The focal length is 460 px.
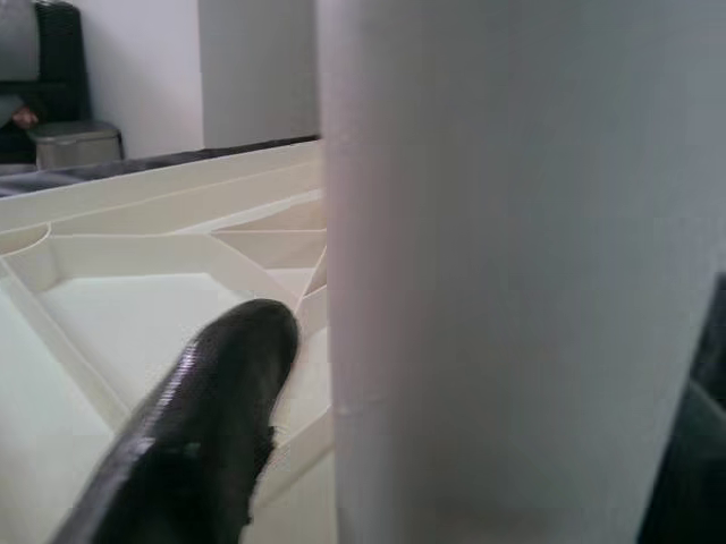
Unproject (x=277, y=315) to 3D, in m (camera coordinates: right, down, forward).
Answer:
(-0.017, 0.010, 0.091)

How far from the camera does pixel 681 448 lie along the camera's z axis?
0.060 meters

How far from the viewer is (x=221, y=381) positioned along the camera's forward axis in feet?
0.223

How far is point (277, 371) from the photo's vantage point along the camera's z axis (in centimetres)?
8.3

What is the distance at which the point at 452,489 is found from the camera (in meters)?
0.060

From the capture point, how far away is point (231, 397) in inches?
2.66

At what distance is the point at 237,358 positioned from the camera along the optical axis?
7.3 cm

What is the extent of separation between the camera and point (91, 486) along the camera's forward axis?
0.201 feet

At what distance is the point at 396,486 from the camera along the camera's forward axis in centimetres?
6.2

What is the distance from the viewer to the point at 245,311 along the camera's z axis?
8.9 centimetres
